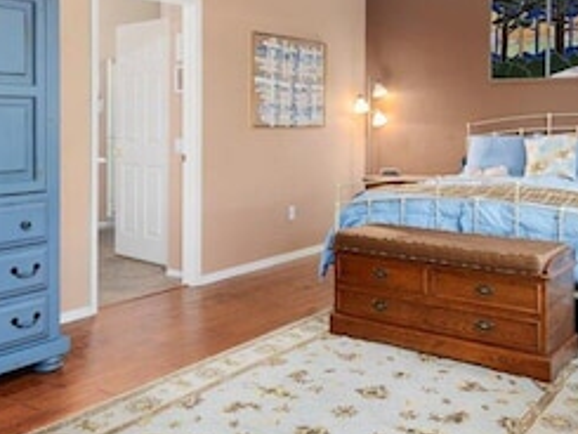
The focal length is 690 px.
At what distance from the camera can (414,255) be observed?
377cm

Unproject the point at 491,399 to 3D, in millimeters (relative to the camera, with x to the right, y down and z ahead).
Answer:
(922, 804, 3194)

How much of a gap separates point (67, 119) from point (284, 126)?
2.20 meters

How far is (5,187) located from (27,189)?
12 cm

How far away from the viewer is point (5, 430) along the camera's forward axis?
3057mm

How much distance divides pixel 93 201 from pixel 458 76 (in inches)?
147

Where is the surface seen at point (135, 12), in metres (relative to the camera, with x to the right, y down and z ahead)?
(-1.74, -2.35, 7.70)

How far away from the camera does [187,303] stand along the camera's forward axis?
195 inches

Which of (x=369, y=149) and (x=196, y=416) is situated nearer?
(x=196, y=416)

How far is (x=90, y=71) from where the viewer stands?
441 centimetres

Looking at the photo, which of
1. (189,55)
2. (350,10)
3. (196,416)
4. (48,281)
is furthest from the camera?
(350,10)

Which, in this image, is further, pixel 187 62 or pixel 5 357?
pixel 187 62

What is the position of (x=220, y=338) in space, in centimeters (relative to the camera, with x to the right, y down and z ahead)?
(-38, 67, 415)

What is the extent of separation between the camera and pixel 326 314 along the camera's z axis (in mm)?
4547

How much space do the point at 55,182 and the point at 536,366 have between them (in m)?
2.59

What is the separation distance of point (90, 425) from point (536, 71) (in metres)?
4.76

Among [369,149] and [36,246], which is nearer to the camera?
[36,246]

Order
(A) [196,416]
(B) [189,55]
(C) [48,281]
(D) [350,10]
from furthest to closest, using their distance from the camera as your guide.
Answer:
(D) [350,10] > (B) [189,55] > (C) [48,281] > (A) [196,416]

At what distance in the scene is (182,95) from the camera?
5332 mm

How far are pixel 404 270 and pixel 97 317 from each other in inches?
80.5

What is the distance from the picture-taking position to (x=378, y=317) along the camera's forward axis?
3961mm

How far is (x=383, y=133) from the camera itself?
23.3ft

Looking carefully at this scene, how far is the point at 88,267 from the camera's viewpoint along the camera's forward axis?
460 centimetres
